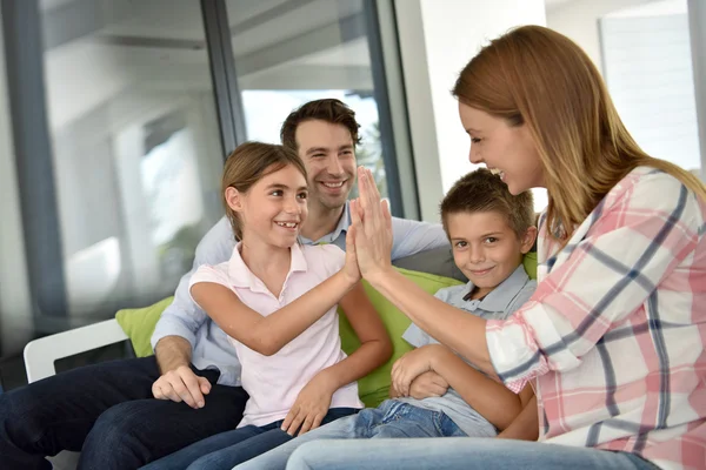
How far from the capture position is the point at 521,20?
14.1 feet

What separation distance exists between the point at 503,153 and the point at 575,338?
0.34 meters

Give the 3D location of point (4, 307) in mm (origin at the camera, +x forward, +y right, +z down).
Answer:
(2705, -1252, 260)

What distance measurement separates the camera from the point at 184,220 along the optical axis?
3.26m

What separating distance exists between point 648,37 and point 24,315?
16.7 ft

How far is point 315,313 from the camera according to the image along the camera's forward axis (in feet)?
5.25

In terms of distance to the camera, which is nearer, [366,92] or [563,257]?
[563,257]

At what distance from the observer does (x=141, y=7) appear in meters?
3.22

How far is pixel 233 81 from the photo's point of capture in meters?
3.47

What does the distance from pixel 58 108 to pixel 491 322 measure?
230cm

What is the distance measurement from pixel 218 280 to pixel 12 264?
4.32 ft

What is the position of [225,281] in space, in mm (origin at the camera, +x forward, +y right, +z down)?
(1801, -305, 111)

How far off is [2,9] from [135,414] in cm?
188

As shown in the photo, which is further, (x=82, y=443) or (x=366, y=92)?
(x=366, y=92)

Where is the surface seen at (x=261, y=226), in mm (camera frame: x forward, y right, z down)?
(1808, -219, -21)

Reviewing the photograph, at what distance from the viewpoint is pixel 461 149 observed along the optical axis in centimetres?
422

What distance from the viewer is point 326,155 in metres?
2.38

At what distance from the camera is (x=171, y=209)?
3.22 m

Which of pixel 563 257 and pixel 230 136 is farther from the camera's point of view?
pixel 230 136

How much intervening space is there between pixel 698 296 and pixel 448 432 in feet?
1.96

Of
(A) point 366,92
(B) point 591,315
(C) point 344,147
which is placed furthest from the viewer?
(A) point 366,92

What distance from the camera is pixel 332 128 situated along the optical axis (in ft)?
7.81

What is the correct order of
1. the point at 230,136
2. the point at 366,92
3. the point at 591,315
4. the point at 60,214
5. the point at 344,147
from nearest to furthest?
the point at 591,315 < the point at 344,147 < the point at 60,214 < the point at 230,136 < the point at 366,92
